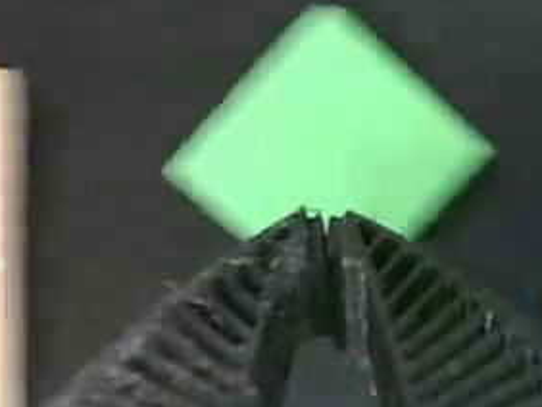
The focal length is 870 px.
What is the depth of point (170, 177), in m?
0.15
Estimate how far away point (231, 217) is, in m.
0.14
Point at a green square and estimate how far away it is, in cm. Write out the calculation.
Location: (333, 129)
Edge pixels: (242, 80), (412, 236)
Size in the image = sqrt((412 - 242)**2 + (236 - 80)**2) = 231 px
Physical size ~ 3.6 cm
Distance from the camera = focal length * physical size / size in the image = 870 * 3.6 / 231 = 13.6 cm
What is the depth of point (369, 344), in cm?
11.4
